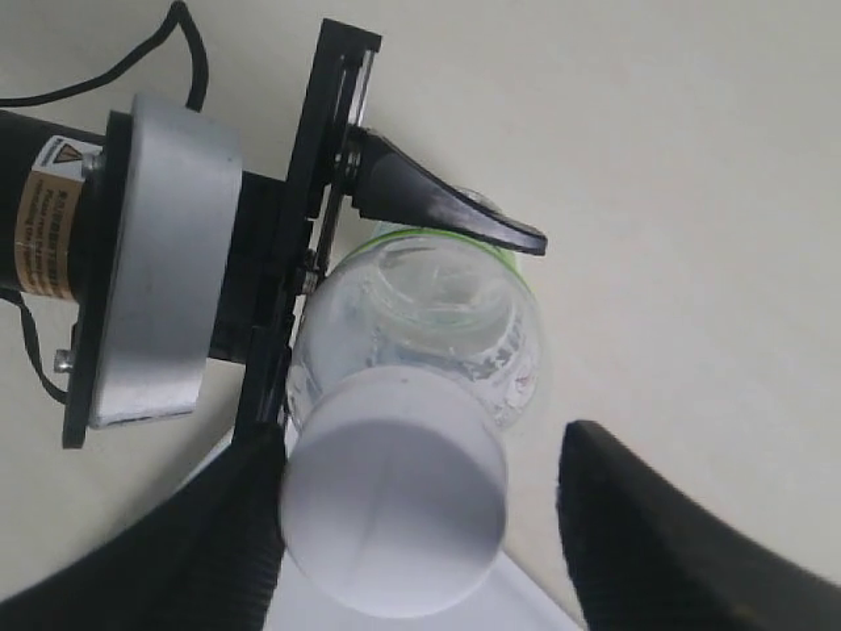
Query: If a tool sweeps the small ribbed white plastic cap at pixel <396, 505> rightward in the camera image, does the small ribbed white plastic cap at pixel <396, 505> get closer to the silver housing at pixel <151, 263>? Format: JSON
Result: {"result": "no"}
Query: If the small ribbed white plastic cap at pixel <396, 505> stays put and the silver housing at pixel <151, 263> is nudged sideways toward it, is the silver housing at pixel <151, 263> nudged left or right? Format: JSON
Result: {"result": "right"}
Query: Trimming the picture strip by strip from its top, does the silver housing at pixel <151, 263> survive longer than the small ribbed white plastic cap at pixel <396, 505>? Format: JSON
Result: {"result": "no"}
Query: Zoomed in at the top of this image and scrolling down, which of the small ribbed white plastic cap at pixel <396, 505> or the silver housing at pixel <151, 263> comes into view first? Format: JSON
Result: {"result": "the silver housing"}
